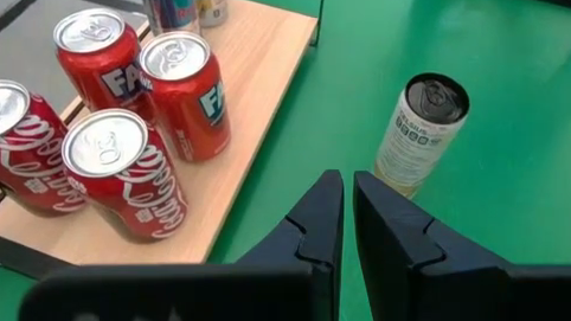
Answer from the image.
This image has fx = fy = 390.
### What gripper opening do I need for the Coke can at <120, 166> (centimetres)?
6.1 centimetres

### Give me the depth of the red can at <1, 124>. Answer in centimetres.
25.2 centimetres

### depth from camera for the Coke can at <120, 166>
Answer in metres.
0.243 metres

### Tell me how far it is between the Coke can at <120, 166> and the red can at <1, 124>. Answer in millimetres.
89 millimetres

